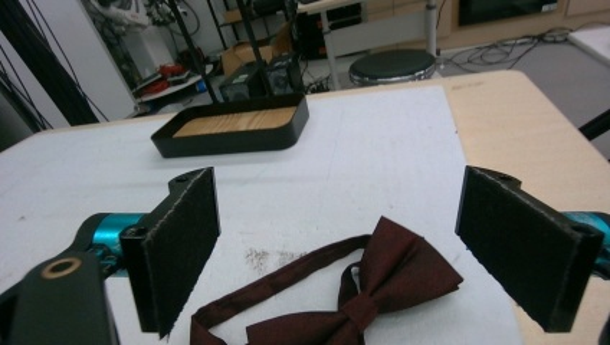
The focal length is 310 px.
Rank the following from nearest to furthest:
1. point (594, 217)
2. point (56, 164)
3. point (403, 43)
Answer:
point (594, 217)
point (56, 164)
point (403, 43)

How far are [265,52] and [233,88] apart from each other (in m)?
0.975

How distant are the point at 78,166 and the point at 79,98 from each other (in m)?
1.072

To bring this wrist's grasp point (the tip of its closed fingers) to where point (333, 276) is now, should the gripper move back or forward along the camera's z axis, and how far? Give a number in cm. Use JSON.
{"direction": "forward", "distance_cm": 9.7}

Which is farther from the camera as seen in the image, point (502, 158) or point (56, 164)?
point (56, 164)

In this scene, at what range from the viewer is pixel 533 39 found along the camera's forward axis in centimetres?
215.6

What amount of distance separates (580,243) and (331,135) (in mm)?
310

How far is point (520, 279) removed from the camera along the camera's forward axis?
0.078 metres

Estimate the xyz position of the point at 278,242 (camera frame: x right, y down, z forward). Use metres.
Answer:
(-0.021, 0.055, 0.246)

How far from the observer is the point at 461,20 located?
2.287m

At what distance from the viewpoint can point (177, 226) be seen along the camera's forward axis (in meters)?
0.076

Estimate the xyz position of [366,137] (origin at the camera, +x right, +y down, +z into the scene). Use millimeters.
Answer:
(67, -38, 344)

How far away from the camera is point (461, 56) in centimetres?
223.3

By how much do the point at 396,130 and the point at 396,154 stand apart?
0.156ft

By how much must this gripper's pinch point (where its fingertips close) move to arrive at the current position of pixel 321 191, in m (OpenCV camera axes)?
(0.006, 0.011, 0.172)

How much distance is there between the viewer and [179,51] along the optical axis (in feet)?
10.390

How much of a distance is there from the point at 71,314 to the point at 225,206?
25.8 centimetres

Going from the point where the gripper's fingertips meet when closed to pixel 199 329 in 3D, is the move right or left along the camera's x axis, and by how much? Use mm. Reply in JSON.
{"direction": "left", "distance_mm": 71}

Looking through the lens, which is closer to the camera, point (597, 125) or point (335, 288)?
point (335, 288)

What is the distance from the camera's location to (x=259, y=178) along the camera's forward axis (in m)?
0.325

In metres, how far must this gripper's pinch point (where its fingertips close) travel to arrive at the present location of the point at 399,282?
0.093

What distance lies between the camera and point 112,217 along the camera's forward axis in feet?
0.256

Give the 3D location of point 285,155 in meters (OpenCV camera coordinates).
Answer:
(-0.021, -0.018, 0.351)

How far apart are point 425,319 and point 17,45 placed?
161.1 centimetres

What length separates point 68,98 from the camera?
128.0cm

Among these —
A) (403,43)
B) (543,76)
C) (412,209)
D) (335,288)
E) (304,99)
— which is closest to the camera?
(335,288)

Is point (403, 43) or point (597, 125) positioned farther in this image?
point (403, 43)
